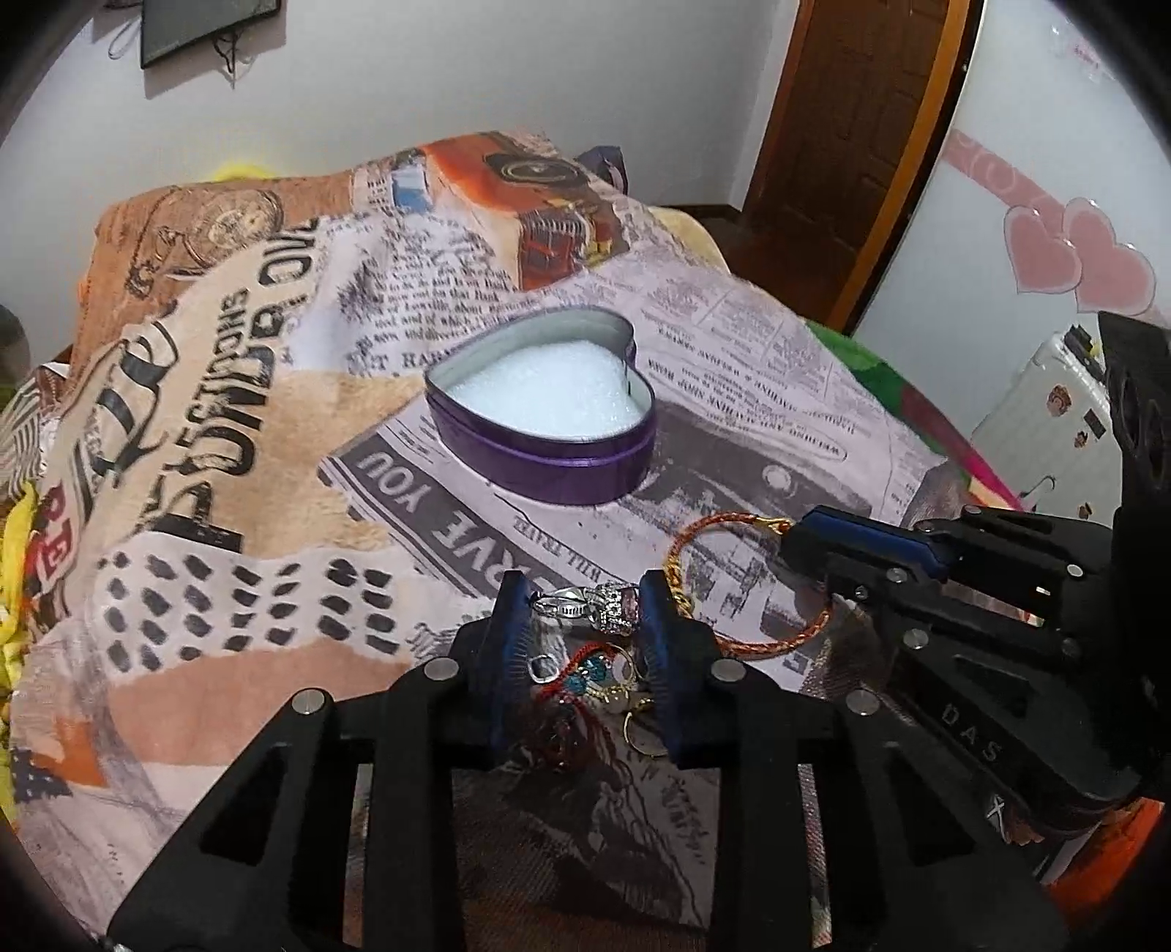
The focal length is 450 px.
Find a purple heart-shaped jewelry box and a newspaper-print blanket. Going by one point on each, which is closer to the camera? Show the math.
Purple heart-shaped jewelry box: pixel (539, 467), depth: about 16.7 cm
Newspaper-print blanket: pixel (257, 520), depth: about 14.1 cm
Depths: 14.1 < 16.7
Answer: newspaper-print blanket
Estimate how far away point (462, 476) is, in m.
0.187
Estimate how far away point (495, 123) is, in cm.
107.7
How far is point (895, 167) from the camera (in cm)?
108.4
